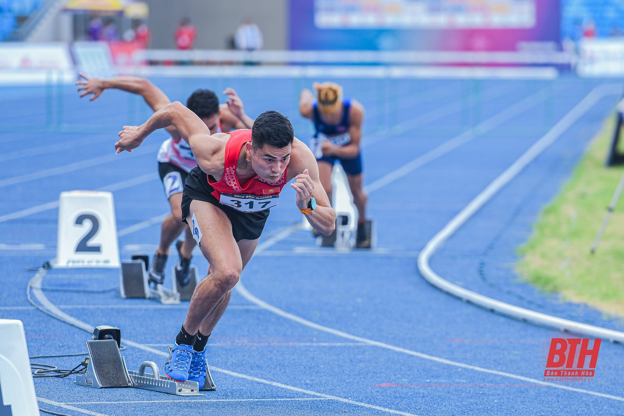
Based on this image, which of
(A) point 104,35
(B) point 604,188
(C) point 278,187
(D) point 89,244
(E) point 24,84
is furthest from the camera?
(A) point 104,35

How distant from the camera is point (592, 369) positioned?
11055mm

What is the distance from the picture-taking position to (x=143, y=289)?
14.1 meters

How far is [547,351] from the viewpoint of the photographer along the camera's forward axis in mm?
11859

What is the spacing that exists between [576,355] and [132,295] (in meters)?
4.16

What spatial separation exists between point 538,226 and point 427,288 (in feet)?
20.0

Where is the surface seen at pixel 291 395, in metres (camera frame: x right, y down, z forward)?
(-0.12, 1.09, 9.70)

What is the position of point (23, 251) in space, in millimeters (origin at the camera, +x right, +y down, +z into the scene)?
(-3039, 461, 17609)

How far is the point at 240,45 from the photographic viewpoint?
68250 millimetres

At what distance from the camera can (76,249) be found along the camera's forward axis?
15812 mm

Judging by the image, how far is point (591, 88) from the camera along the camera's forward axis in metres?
61.9

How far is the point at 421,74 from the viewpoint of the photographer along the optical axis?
129ft

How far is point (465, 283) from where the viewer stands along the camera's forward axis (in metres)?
16.2

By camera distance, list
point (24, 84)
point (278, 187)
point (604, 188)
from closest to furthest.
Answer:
1. point (278, 187)
2. point (604, 188)
3. point (24, 84)

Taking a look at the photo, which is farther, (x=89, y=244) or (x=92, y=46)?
(x=92, y=46)

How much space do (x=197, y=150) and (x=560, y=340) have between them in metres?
4.35

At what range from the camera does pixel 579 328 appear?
40.8ft

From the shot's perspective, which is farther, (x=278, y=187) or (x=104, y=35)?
(x=104, y=35)

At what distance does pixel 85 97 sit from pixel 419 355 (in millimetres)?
38358

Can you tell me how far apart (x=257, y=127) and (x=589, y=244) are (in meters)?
11.0

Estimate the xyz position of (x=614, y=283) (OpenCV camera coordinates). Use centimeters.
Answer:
(285, 71, 1575)

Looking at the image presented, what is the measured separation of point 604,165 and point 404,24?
42.6 metres
